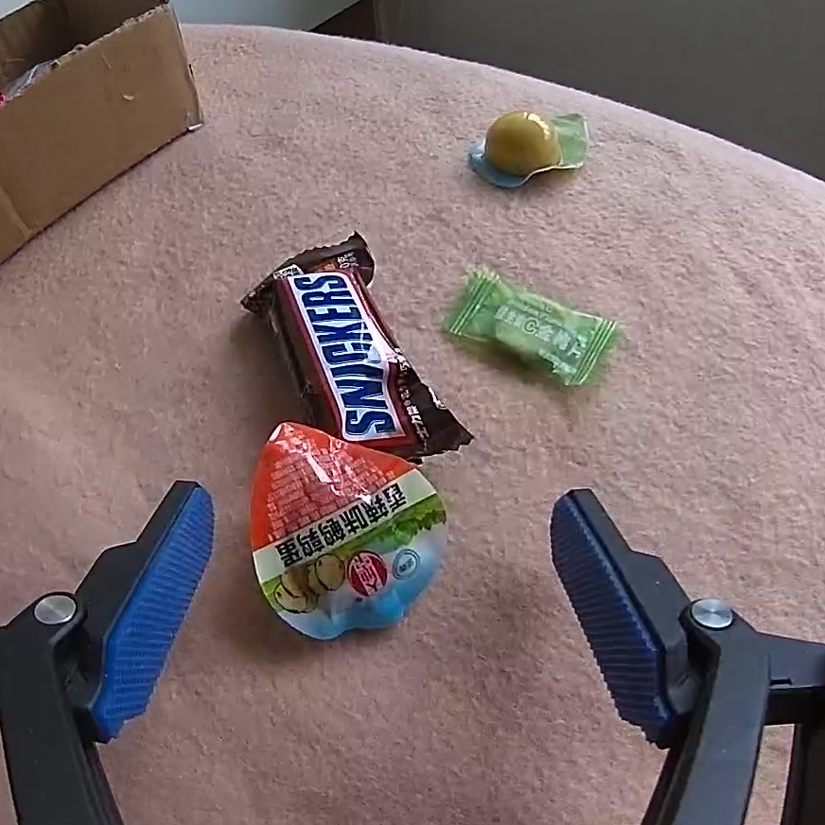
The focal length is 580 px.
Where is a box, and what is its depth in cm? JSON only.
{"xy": [117, 97], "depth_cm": 20.9}
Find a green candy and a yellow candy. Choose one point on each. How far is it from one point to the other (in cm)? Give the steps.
Green candy: pixel (564, 341), depth ≈ 15.5 cm
Yellow candy: pixel (522, 145), depth ≈ 19.4 cm
Offset in the image plane ≈ 7.0 cm
Depth offset = 19.4 − 15.5 = 3.9 cm
Total distance = √(offset in the image plane² + depth offset²) = √(7.0² + 3.9²) = 8.0 cm
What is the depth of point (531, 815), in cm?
8.8
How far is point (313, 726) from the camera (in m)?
0.105
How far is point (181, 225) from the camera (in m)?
0.208
